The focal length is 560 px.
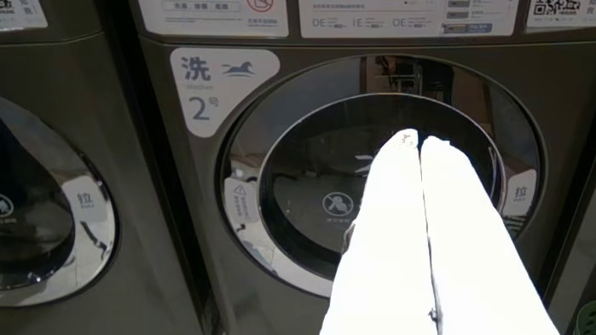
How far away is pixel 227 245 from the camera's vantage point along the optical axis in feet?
3.39

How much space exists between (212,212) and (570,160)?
1.998 feet

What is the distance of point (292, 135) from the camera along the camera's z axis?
2.842 ft

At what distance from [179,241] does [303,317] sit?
294 mm

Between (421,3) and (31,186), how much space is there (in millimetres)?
696

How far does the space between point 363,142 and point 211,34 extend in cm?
27.7

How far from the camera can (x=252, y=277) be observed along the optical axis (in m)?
1.08

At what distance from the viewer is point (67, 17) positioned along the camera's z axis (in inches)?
30.78

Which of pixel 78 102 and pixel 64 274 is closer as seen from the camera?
pixel 78 102

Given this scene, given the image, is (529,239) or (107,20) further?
(529,239)

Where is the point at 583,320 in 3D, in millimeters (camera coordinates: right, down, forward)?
(575, 310, 1055)

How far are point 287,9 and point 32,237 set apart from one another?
660mm

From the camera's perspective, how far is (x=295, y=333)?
120.1 centimetres

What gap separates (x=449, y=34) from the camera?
724mm

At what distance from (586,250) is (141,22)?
845 millimetres

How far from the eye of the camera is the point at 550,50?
73.6cm

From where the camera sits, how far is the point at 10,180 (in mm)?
973

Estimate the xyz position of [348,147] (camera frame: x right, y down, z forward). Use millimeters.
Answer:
(80, -32, 879)

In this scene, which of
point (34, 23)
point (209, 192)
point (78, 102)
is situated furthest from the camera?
point (209, 192)

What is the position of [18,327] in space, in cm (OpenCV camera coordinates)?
(-58.0, 33.8, 123.4)

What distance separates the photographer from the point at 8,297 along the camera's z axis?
1139 mm

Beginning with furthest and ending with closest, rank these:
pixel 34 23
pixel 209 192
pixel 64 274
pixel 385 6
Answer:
pixel 64 274 → pixel 209 192 → pixel 34 23 → pixel 385 6
